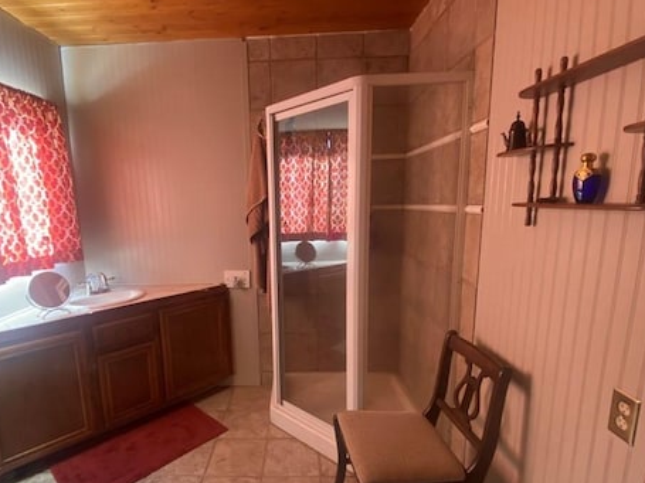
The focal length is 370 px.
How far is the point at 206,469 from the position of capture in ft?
6.23

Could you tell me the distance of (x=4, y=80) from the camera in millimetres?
2046

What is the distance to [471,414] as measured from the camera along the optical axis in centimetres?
154

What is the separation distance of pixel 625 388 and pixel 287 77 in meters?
2.46

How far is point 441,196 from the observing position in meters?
2.04

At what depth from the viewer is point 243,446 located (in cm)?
210

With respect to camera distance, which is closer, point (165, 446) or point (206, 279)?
point (165, 446)

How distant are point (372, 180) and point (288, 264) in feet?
2.65

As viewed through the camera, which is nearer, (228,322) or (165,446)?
(165,446)

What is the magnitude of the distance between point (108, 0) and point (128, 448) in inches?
100

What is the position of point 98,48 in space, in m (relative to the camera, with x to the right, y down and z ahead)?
(-1.56, -1.32, 2.55)

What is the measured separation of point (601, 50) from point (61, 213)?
2.72 m

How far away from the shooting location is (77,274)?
2.55 m

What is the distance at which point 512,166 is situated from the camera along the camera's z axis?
1.45 metres

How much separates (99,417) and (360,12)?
2.87 m

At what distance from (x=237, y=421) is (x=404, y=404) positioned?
43.4 inches

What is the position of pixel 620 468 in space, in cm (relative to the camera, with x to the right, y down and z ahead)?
(74, 58, 98)

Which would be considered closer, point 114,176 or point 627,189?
point 627,189

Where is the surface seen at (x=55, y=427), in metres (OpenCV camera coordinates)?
(-1.48, 1.03, 1.84)

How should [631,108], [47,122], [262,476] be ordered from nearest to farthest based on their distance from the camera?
[631,108] < [262,476] < [47,122]

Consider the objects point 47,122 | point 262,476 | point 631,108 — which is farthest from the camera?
point 47,122

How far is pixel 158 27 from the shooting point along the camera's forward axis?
2.39 m

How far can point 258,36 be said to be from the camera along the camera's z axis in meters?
2.61
